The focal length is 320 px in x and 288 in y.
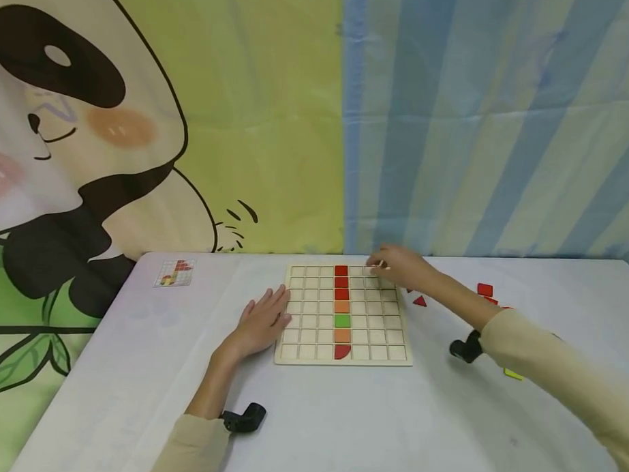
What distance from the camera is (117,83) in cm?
42.5

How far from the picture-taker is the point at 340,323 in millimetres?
545

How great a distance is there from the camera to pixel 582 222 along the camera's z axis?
1.925ft

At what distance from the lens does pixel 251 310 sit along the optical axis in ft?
1.87

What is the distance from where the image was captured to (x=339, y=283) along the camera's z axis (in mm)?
608

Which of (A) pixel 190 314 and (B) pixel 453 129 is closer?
(B) pixel 453 129

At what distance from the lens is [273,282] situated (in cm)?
61.5

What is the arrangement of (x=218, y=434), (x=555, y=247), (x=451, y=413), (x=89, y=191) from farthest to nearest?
(x=555, y=247), (x=89, y=191), (x=451, y=413), (x=218, y=434)

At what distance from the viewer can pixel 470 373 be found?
0.48 m

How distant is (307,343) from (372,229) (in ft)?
0.82

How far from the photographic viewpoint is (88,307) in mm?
579

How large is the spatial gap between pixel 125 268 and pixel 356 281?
46.8 cm

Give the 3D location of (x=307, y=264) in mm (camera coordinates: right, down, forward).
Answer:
(-13, 63, 645)

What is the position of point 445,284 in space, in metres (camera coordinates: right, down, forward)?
(0.185, 0.077, 0.446)

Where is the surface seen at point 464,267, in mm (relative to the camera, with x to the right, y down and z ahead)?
(300, 70, 630)

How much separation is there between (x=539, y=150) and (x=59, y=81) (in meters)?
0.69

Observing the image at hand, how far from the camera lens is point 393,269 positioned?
490 millimetres

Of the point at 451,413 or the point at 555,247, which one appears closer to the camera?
the point at 451,413

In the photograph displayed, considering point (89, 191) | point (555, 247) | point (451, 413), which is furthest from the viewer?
point (555, 247)

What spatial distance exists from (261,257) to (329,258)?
0.14m

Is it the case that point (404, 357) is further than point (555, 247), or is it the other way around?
point (555, 247)

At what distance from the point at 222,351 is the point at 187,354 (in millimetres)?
104

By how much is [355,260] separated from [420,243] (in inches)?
5.20
